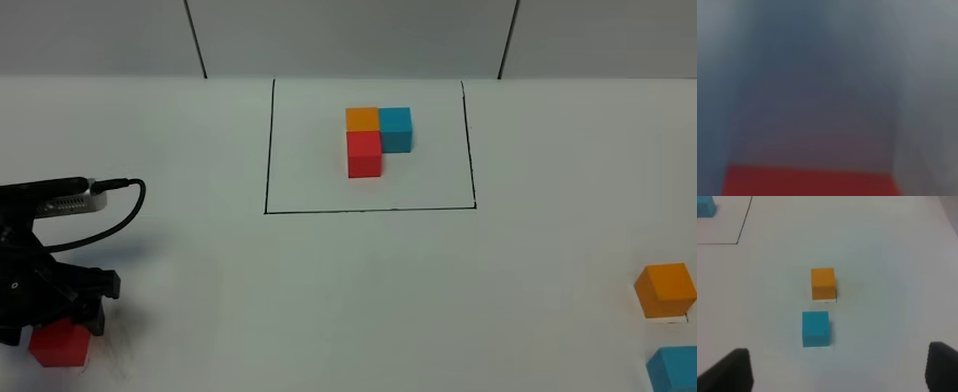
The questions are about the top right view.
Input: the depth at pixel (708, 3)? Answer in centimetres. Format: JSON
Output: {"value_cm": 13.3}
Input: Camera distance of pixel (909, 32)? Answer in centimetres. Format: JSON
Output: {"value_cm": 14.0}
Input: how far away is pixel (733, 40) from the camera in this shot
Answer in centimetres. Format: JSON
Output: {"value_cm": 13.7}
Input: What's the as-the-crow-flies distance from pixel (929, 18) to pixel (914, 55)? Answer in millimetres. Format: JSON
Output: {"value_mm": 11}
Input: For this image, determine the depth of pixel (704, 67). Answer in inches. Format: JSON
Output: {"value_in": 5.5}
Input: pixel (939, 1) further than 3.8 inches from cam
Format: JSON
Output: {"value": true}
